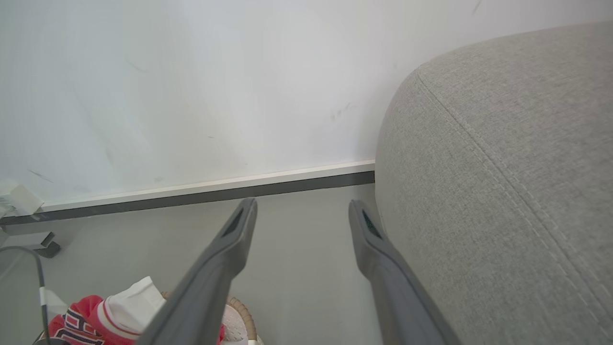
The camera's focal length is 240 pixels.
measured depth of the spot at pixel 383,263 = 8 centimetres.
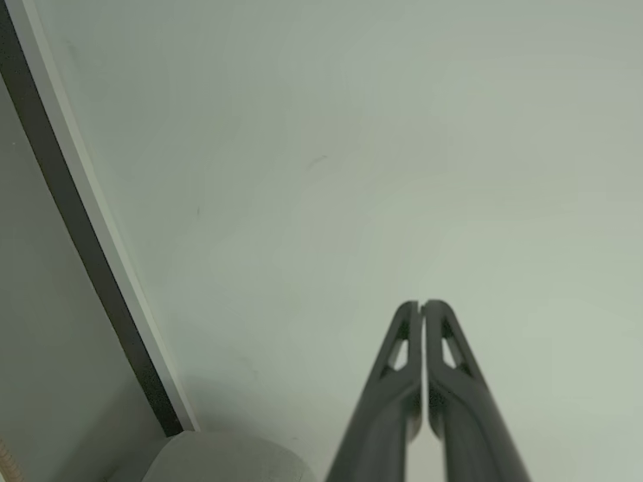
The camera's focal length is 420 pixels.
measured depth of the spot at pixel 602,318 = 58 centimetres.
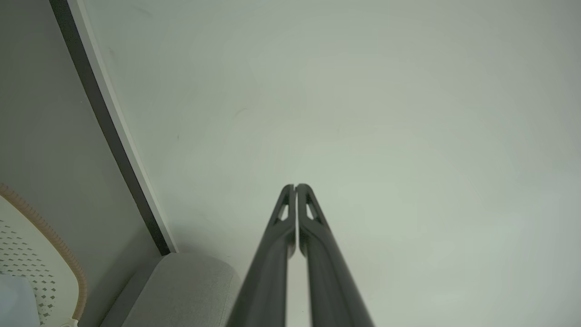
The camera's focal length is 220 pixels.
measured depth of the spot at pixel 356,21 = 44 centimetres.
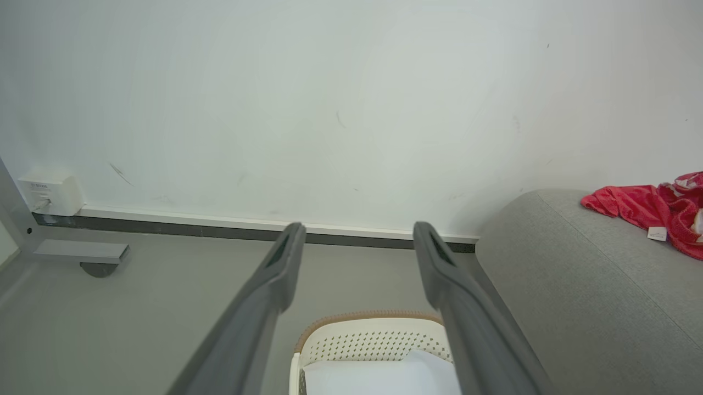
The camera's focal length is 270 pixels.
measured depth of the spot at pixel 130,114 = 53 centimetres.
